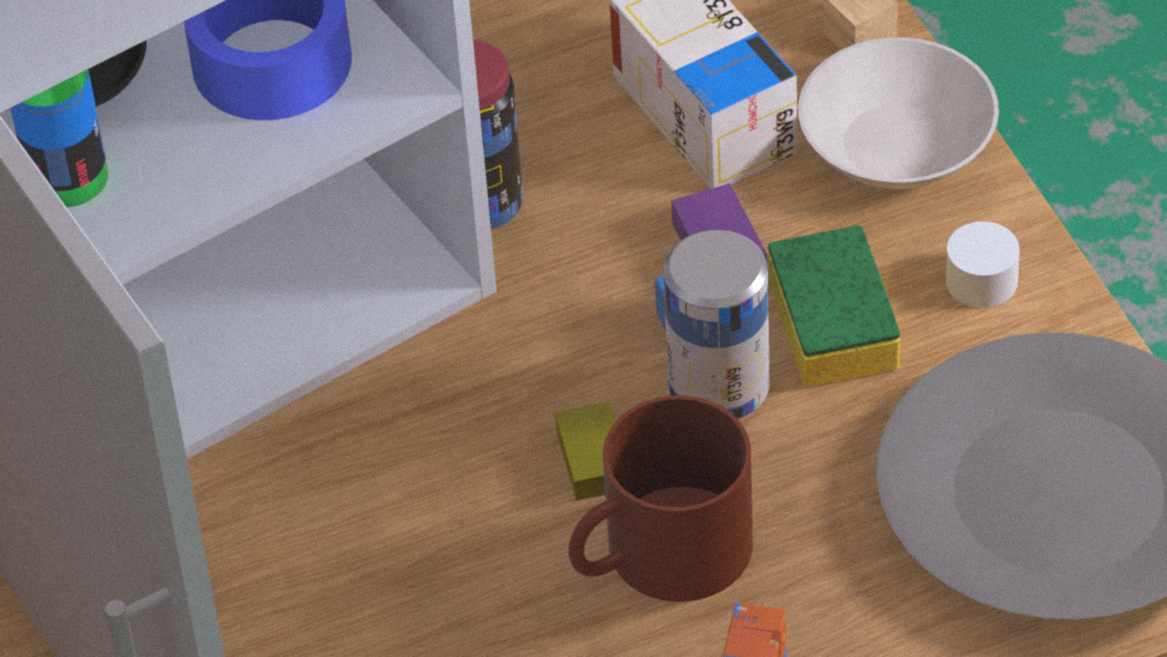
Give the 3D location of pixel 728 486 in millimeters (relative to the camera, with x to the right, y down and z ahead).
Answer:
(92, 101, 2550)

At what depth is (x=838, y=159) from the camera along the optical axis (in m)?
2.740

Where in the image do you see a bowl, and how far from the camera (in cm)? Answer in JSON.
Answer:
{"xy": [898, 112], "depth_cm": 277.8}

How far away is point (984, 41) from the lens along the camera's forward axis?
13.387 feet

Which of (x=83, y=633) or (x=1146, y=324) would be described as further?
(x=1146, y=324)

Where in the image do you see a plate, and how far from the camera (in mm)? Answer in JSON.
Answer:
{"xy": [1035, 474], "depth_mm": 2565}

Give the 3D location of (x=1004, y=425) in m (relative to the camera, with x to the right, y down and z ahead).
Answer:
(0.273, 0.063, 2.592)

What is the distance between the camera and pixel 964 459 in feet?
8.449

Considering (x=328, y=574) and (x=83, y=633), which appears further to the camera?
(x=328, y=574)

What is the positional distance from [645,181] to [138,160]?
40.0 cm

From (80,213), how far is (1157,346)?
1.575 meters

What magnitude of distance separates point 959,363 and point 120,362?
79.7 centimetres

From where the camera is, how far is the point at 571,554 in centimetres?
247.6

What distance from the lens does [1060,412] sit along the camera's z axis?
259.7 centimetres

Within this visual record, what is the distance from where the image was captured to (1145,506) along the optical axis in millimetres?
2544

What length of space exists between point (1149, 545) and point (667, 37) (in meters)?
0.496

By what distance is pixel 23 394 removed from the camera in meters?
2.220

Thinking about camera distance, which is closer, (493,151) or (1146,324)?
(493,151)

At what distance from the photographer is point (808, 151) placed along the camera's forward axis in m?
2.763
